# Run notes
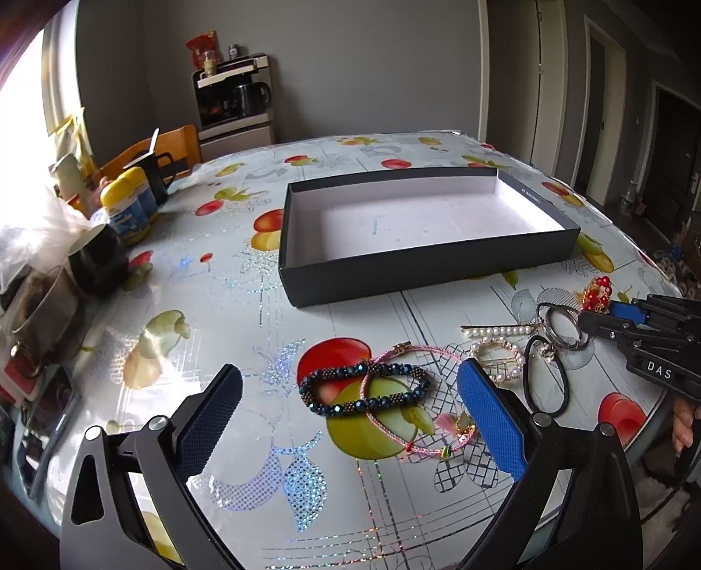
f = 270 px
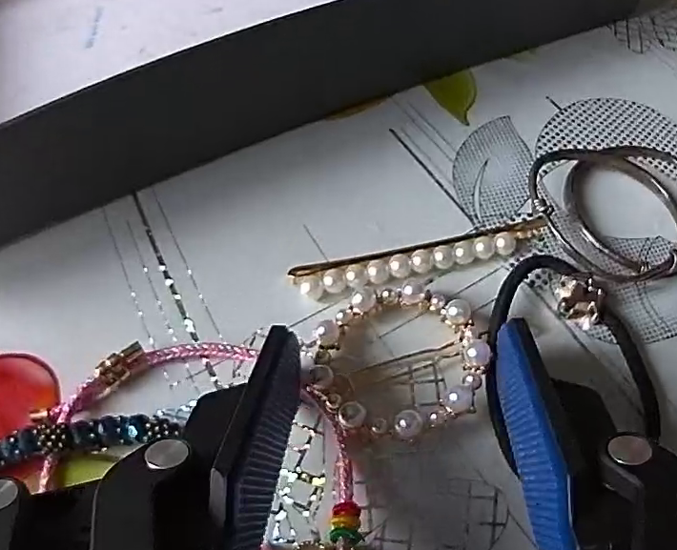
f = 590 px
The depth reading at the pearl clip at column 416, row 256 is 143mm.
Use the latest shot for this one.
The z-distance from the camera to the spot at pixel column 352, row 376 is 132mm.
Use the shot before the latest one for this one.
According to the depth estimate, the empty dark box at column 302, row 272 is 182mm from the camera.
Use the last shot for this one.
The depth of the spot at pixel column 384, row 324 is 139mm.
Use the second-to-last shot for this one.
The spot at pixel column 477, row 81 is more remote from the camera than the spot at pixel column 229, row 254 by 904mm.
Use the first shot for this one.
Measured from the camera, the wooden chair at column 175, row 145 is 587mm away.
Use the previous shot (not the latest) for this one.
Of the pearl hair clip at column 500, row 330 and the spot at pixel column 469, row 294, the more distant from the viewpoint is the spot at pixel column 469, row 294.
